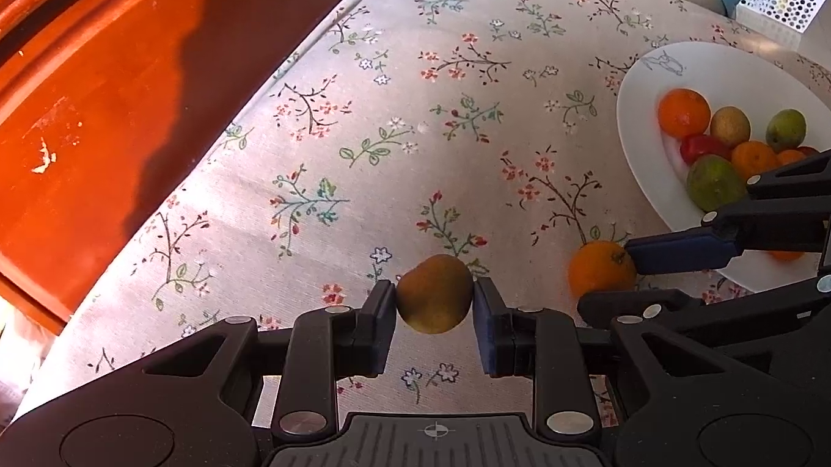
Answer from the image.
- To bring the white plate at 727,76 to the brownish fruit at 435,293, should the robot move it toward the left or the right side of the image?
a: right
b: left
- b
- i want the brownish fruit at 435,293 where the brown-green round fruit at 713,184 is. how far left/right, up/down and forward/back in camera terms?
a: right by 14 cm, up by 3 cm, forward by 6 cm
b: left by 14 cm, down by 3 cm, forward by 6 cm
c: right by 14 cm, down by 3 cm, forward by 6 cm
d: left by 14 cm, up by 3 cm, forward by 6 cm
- a
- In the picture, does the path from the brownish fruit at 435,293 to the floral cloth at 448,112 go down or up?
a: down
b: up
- b
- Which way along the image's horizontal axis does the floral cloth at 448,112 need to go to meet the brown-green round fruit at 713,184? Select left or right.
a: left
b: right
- b
